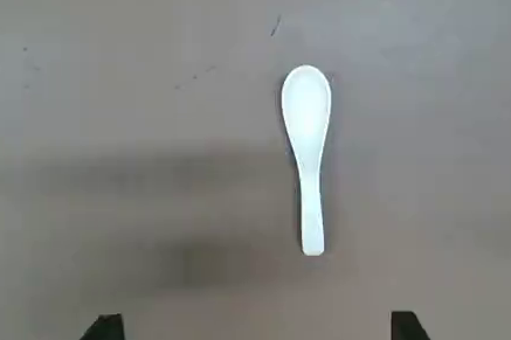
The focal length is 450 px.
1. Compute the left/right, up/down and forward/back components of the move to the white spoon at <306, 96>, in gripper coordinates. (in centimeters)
2.3 to the right / 7.8 up / 18.8 forward
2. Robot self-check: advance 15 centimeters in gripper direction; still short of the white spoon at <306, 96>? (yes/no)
Yes.
